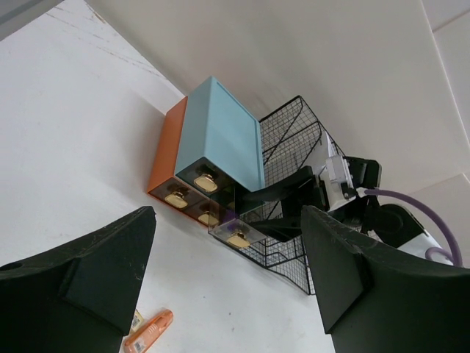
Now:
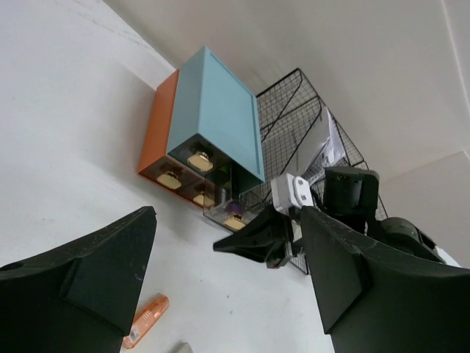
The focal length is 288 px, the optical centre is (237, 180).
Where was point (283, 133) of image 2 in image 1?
[285, 156]
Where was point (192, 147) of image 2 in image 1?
[198, 169]
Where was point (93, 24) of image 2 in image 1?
[110, 56]
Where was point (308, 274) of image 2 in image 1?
[311, 295]
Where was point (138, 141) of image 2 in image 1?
[148, 163]
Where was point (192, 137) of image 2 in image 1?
[199, 160]
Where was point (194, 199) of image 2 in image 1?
[200, 218]
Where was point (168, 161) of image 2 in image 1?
[176, 182]
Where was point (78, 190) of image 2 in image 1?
[92, 207]
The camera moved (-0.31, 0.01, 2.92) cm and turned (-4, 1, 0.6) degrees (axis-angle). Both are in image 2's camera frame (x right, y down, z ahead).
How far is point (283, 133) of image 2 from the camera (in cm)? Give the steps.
Match in image 1: (285, 156)
Lens distortion: small
With the camera's turn undone = (285, 156) rotated by (4, -1, -0.6) degrees = (280, 135)
Parallax in x = 280 - 283 = -3 px, too small to triangulate
Depth by eye ≈ 71.5 cm
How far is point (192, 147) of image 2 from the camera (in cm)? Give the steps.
Match in image 1: (198, 169)
Lens distortion: small
With the camera's turn undone = (198, 169) rotated by (4, -1, -0.6) degrees = (192, 149)
Parallax in y = 149 - 147 = 2 px, too small to triangulate
Depth by eye ≈ 42.2 cm
